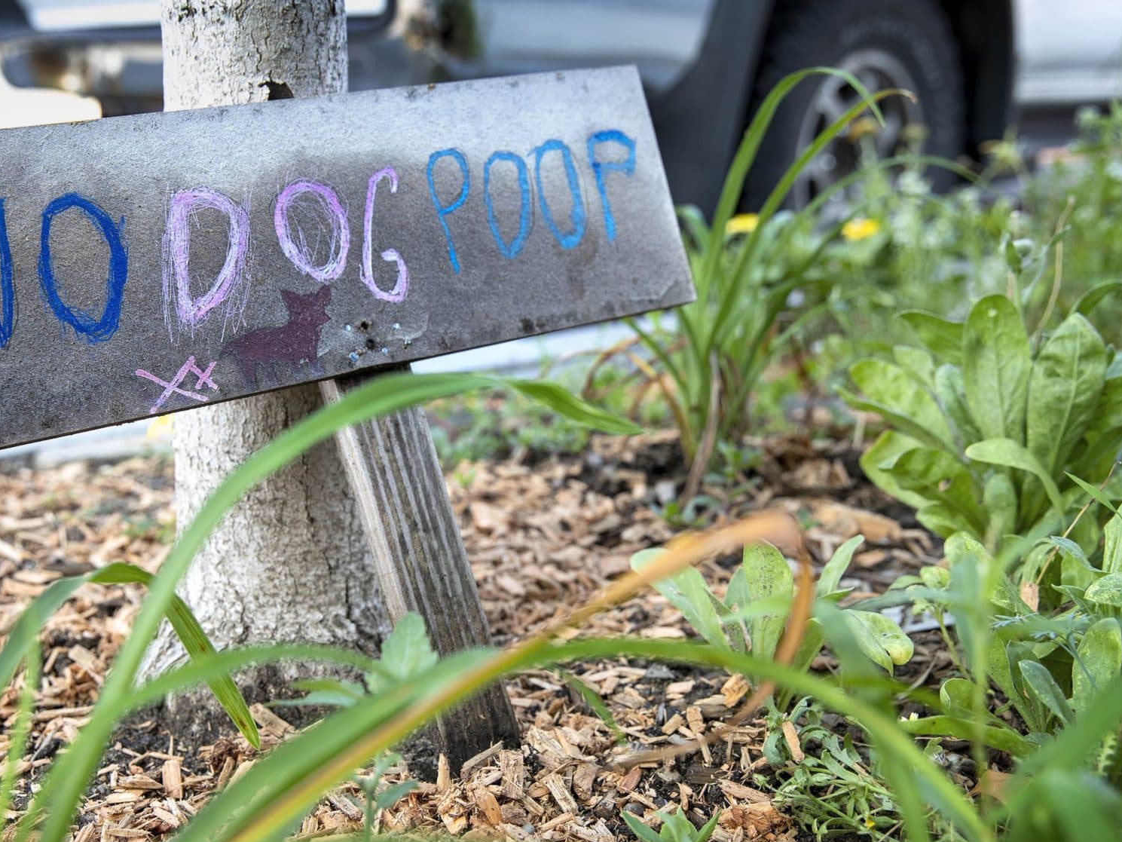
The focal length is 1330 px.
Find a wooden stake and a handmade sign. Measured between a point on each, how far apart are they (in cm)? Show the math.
Wooden stake: at (422, 554), depth ~ 66.3 cm
Handmade sign: at (265, 242), depth ~ 64.4 cm
Gap in the image plane ~ 16.9 cm
Depth gap = 66.3 - 64.4 = 1.9 cm
Total distance = sqrt(gap in the image plane**2 + depth gap**2) = sqrt(16.9**2 + 1.9**2) = 17.0 cm
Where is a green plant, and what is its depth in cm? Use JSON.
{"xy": [743, 289], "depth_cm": 91.4}
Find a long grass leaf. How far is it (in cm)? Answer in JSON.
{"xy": [186, 552], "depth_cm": 48.8}
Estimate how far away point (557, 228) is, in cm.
72.7
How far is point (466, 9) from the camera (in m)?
1.17
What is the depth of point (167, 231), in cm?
62.4
